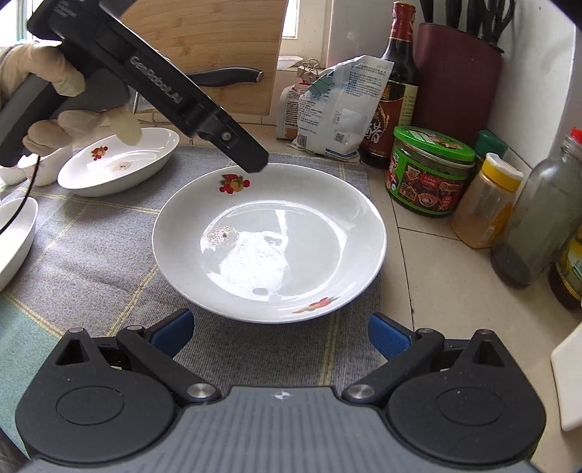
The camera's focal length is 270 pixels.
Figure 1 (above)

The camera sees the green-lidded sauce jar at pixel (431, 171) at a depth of 9.6 inches.
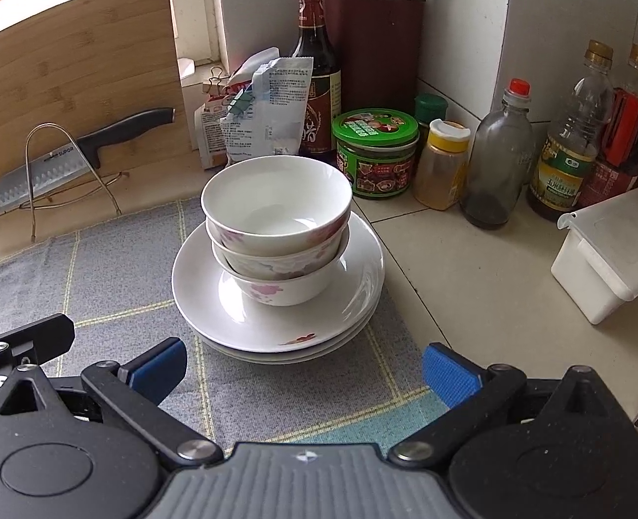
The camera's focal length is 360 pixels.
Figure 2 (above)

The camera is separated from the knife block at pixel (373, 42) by 15.5 inches.
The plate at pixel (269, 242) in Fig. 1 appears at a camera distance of 8.1 inches.
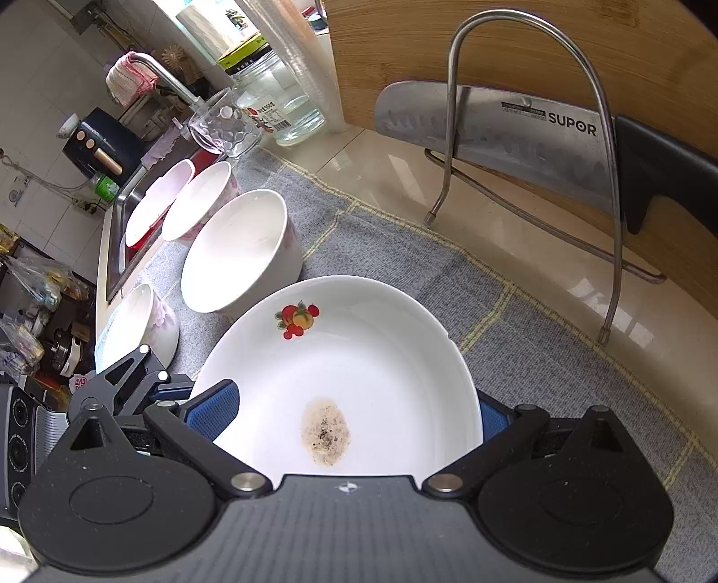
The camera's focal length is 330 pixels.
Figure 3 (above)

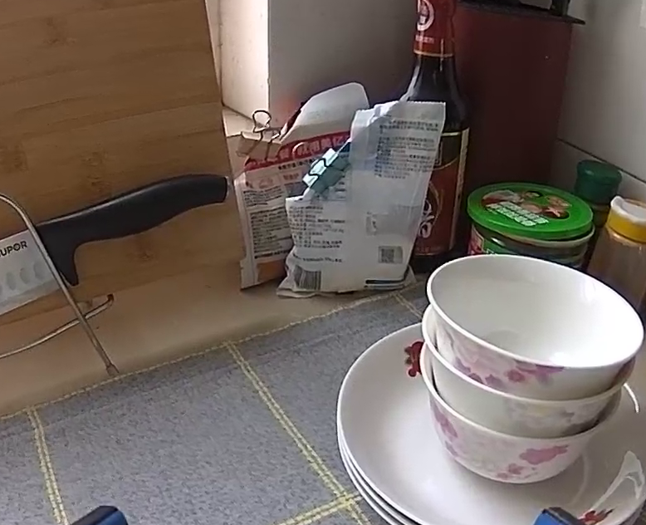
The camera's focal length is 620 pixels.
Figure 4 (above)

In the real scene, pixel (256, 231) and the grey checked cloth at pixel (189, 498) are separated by 9.0 inches, point to point.
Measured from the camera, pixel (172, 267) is 16.5 inches away.
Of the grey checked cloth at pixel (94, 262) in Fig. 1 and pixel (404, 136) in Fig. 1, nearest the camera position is the grey checked cloth at pixel (94, 262) in Fig. 1.
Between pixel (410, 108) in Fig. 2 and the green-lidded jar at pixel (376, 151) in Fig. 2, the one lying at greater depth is pixel (410, 108) in Fig. 2.
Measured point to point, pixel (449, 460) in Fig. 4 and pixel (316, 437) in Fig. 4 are 3.3 inches apart.
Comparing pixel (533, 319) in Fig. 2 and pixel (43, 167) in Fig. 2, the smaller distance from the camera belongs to pixel (533, 319) in Fig. 2.
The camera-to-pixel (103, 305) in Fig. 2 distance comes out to 12.8 inches.
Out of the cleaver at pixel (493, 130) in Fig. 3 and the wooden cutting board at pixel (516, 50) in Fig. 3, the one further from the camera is the cleaver.
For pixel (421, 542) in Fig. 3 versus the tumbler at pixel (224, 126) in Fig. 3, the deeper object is the tumbler at pixel (224, 126) in Fig. 3.
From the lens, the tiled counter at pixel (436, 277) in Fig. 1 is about 8.5 inches away.
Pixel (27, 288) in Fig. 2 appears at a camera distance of 13.2 inches.
